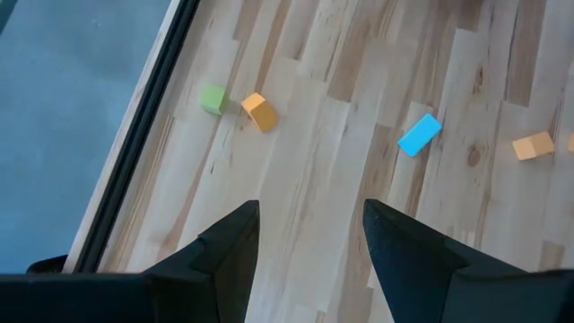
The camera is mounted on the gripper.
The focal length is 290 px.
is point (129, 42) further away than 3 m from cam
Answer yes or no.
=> No
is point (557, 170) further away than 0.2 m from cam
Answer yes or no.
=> Yes
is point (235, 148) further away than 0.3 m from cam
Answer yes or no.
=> Yes
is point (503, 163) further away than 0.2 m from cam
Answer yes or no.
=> Yes
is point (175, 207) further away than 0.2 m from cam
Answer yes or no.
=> Yes
